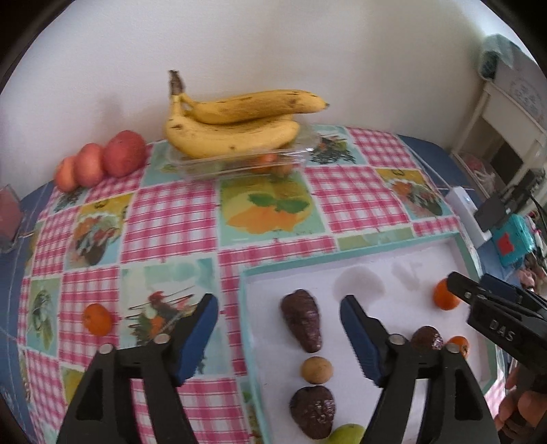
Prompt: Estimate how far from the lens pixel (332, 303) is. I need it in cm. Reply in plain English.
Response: By my estimate, pixel (332, 303) is 19.2 cm from the camera.

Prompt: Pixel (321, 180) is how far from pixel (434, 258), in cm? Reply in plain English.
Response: distance from pixel (434, 258) to pixel (321, 180) is roughly 19.2 cm

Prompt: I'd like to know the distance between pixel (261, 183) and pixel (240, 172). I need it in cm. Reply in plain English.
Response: Measured point to point, pixel (261, 183) and pixel (240, 172) are 3.1 cm apart.

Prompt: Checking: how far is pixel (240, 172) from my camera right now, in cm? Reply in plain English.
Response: The distance from the camera to pixel (240, 172) comes out to 26.4 cm.

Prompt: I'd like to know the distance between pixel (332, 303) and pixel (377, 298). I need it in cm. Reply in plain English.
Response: Measured point to point, pixel (332, 303) and pixel (377, 298) are 5.1 cm apart.

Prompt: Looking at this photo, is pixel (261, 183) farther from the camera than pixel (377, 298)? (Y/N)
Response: Y

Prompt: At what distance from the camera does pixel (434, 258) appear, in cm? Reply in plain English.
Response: By my estimate, pixel (434, 258) is 22.2 cm from the camera.

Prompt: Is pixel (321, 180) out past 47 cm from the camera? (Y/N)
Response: N

